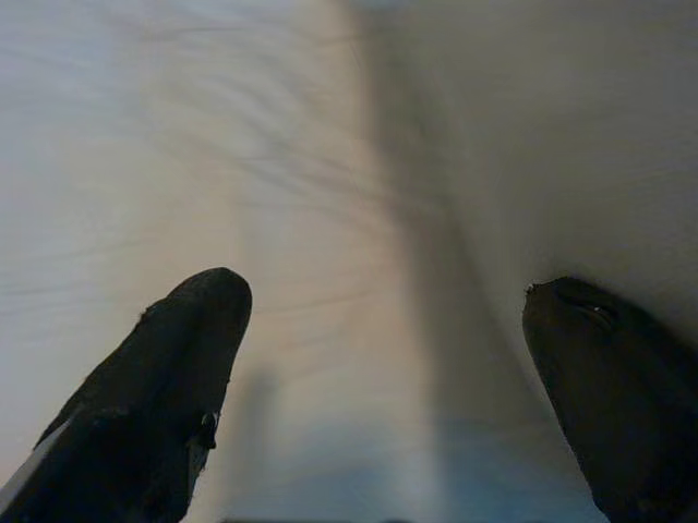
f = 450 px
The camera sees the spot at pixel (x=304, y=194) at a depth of 25.5 cm.
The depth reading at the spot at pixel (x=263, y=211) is 24.7 cm.
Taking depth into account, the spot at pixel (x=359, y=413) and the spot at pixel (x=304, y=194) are 12.5 cm apart.
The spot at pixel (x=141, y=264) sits 22.6 cm from the camera.
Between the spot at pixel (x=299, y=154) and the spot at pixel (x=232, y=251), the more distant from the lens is the spot at pixel (x=299, y=154).
